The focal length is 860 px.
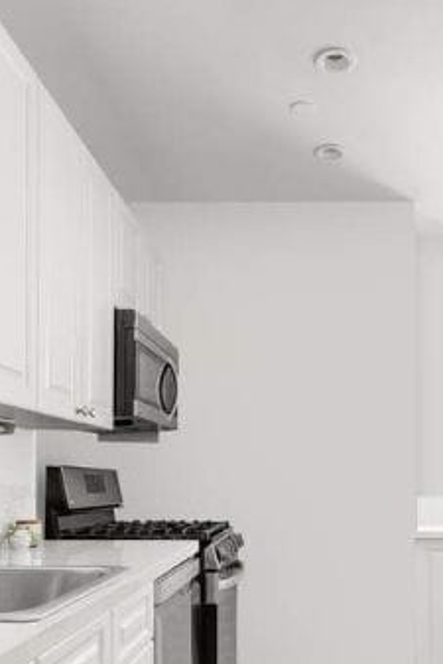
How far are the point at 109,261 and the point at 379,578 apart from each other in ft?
6.66

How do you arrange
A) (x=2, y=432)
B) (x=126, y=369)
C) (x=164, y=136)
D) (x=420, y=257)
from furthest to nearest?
(x=420, y=257), (x=164, y=136), (x=126, y=369), (x=2, y=432)

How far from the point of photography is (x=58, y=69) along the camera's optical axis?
323 cm

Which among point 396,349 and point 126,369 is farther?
point 396,349

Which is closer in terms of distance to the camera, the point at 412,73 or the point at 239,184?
the point at 412,73

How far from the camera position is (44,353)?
238 cm

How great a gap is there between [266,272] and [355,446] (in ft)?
3.18

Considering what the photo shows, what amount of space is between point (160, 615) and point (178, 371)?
1929mm

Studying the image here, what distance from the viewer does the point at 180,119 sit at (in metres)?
3.61

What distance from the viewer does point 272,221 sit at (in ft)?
14.5

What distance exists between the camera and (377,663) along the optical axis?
3.95m

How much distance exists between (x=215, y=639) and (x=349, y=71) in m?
2.05

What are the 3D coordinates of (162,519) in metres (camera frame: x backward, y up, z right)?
(-4.19, -0.92, -0.29)

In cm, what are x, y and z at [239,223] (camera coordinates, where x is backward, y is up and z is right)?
(-445, 52, 10)

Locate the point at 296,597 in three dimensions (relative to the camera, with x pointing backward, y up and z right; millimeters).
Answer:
(-4061, -1301, 363)

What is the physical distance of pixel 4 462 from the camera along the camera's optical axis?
2822 millimetres

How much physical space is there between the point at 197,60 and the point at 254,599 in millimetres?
2413

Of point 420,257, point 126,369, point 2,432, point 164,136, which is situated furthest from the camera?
point 420,257

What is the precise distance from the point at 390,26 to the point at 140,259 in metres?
1.41

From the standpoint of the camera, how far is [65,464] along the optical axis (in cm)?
408

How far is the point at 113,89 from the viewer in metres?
3.40

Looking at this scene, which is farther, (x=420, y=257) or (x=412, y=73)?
(x=420, y=257)

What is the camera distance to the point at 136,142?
386 cm
